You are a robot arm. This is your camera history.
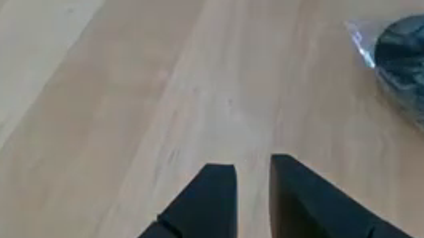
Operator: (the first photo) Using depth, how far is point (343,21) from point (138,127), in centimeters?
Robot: about 11.6 cm
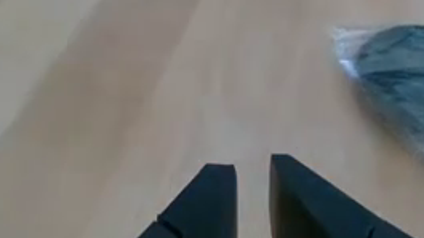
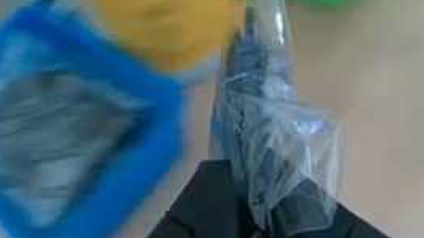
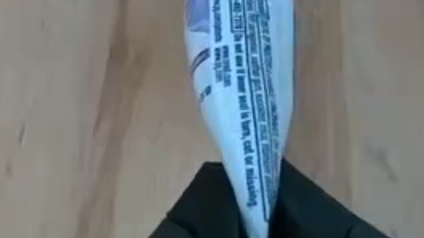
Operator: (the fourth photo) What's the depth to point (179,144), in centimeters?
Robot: about 13.8 cm
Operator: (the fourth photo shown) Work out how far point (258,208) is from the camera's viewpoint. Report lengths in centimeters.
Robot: about 8.3 cm
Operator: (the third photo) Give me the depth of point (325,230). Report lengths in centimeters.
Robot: about 7.3 cm
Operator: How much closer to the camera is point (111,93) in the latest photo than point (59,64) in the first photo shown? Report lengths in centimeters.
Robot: 7.4 cm
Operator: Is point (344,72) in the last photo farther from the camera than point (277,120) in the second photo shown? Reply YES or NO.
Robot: NO
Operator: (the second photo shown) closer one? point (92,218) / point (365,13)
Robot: point (92,218)
